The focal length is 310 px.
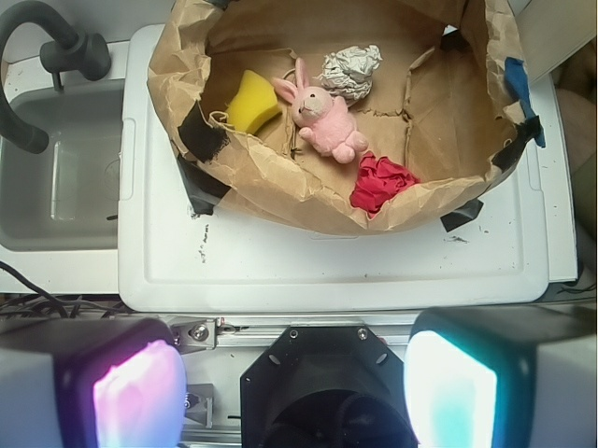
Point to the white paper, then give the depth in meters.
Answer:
(351, 71), 0.256 meters

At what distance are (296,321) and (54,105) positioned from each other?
0.37 m

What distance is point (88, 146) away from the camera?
37.0 centimetres

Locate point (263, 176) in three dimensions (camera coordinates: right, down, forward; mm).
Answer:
(-12, -29, 172)

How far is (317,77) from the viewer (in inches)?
11.67

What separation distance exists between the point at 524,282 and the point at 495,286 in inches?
1.16

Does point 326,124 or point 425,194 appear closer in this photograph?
point 425,194

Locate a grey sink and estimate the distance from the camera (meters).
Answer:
(60, 160), 0.374 meters

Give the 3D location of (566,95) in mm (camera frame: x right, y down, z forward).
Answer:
(295, -139, 287)

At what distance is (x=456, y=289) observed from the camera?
0.27 meters

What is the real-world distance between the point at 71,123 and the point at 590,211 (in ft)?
1.93

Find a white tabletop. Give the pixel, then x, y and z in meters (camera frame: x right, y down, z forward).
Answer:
(326, 271), at (0.038, 0.039, 0.280)

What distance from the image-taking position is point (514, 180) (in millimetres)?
280

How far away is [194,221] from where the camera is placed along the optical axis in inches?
11.44

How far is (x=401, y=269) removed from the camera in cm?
27.7

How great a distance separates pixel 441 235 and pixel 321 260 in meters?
0.11

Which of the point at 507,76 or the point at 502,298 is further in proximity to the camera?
the point at 502,298

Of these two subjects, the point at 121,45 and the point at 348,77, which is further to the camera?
the point at 121,45

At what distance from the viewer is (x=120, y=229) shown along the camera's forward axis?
293 mm

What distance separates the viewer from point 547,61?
10.05 inches
